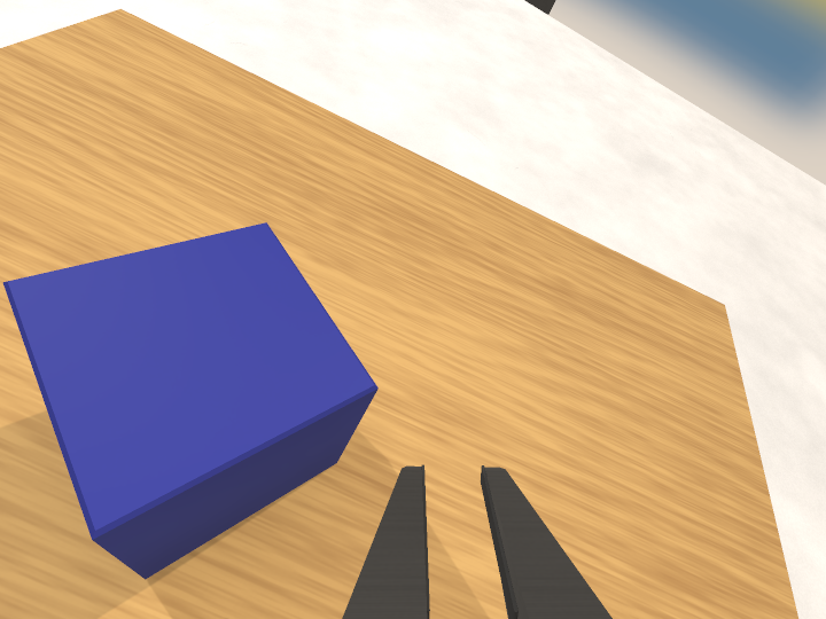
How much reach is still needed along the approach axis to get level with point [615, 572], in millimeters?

~28 mm.

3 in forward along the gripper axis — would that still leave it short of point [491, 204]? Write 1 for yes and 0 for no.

1

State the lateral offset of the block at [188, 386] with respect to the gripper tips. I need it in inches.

Left: 2.1 in.

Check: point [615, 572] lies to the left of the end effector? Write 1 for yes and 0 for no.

0

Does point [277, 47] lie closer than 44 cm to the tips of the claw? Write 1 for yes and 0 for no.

1

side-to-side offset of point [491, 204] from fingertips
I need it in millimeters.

Right: 36 mm.

